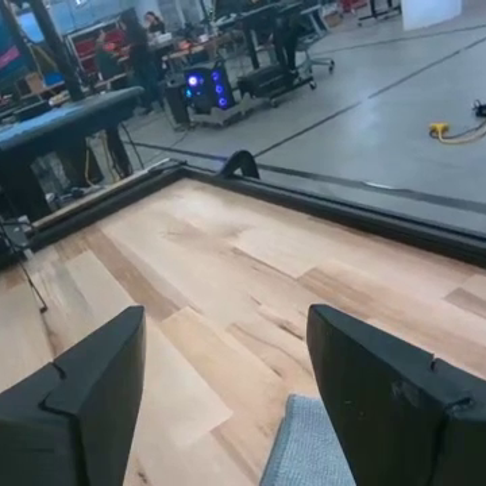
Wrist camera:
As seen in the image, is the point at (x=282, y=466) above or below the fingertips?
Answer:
In the image, the point at (x=282, y=466) is below the fingertips.
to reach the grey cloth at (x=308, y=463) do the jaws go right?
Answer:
Yes
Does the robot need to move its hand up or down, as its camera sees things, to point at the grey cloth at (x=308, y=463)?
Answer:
Down, in the image.
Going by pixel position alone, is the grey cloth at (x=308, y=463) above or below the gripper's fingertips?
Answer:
In the image, the grey cloth at (x=308, y=463) is below the gripper's fingertips.
